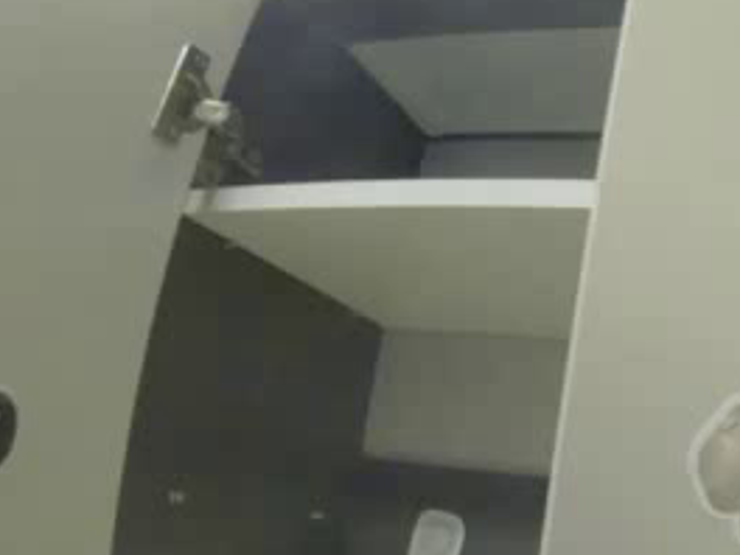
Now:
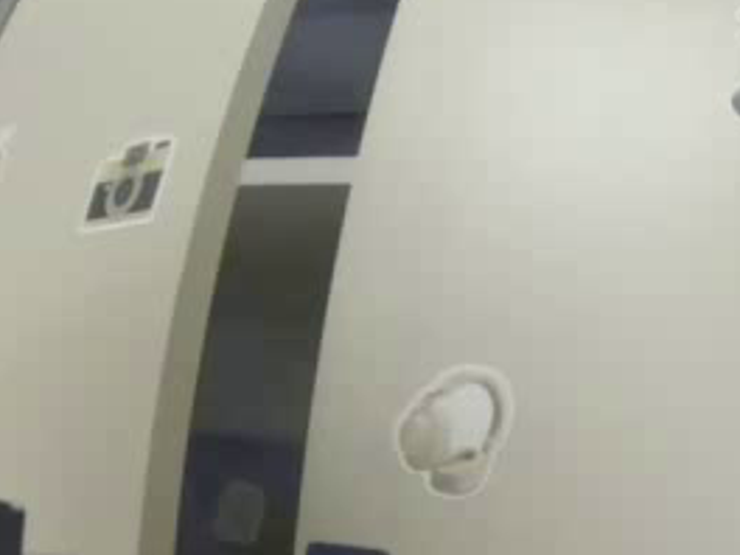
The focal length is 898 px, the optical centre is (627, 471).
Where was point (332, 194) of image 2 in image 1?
[565, 218]
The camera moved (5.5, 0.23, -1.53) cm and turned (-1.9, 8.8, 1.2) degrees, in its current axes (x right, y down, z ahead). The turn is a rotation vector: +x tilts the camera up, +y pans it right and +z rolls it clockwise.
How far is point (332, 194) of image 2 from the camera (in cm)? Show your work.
Same point in image 1: (565, 218)
Lens distortion: too large to triangulate
Estimated depth ≈ 37.6 cm
